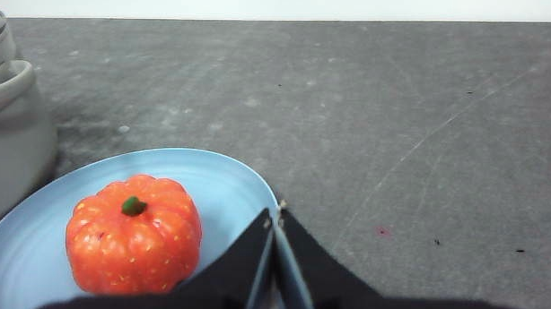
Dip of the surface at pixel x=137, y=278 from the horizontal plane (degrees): 76
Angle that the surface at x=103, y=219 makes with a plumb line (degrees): 86
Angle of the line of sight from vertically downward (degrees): 55
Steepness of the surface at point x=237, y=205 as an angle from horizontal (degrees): 18
